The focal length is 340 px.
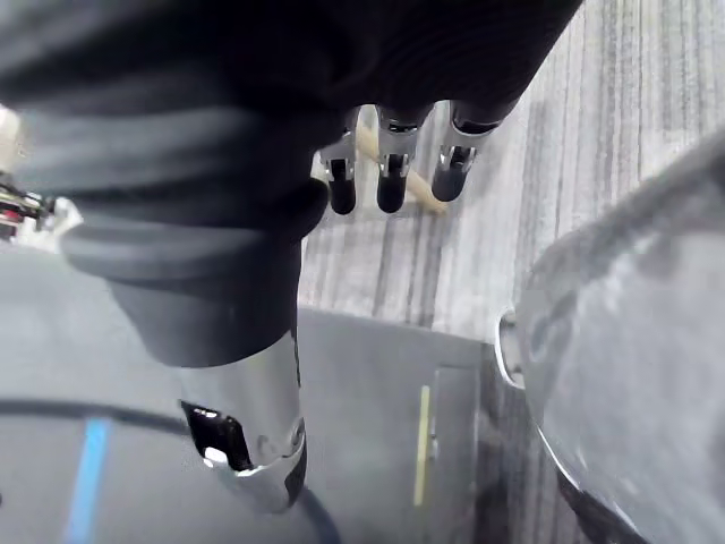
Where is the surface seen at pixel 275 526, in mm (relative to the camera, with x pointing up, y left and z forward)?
(-145, 46, 205)

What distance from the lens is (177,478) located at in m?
0.167

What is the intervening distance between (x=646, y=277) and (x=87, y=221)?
0.678ft

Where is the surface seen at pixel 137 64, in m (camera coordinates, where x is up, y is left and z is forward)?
(0.025, 0.025, 0.039)

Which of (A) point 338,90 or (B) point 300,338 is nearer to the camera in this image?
(A) point 338,90

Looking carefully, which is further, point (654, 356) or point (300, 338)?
point (300, 338)

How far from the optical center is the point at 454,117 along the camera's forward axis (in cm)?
12.9

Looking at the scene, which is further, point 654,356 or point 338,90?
point 654,356

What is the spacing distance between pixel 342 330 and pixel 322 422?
0.067 m

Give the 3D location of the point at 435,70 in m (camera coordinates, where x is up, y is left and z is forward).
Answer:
(0.041, -0.016, 0.066)

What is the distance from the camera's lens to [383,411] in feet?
0.969

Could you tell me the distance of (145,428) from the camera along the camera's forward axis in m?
0.157

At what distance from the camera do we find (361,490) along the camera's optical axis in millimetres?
269

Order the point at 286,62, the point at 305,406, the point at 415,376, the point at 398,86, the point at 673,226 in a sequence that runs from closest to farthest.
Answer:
the point at 286,62
the point at 398,86
the point at 673,226
the point at 305,406
the point at 415,376

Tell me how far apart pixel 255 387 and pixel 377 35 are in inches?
2.51

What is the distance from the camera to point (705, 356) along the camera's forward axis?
13.5 cm

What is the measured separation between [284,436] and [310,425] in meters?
0.167

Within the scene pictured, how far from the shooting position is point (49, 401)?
5.17 inches

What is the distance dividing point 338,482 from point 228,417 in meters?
0.216

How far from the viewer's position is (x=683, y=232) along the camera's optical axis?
0.490 feet

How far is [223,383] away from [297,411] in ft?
0.072

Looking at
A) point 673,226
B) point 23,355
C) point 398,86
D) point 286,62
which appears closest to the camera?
point 286,62

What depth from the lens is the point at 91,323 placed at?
0.143m
